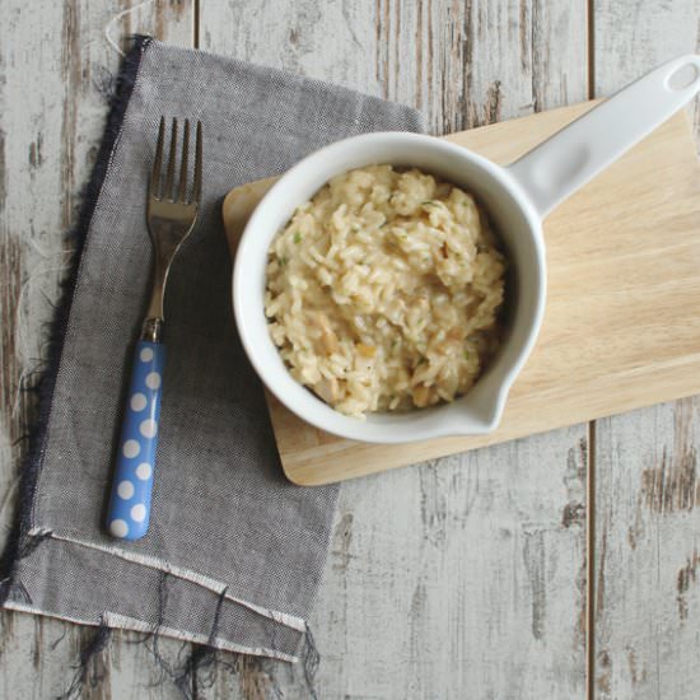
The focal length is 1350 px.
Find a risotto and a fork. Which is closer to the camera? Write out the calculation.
Risotto: at (385, 290), depth ≈ 59.6 cm
Fork: at (149, 343), depth ≈ 67.3 cm
Compare the depths: 59.6 < 67.3
Answer: risotto
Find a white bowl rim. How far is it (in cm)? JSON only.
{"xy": [311, 399], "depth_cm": 61.3}
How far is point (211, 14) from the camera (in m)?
0.699
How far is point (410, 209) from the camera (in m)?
0.601
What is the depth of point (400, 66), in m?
0.700
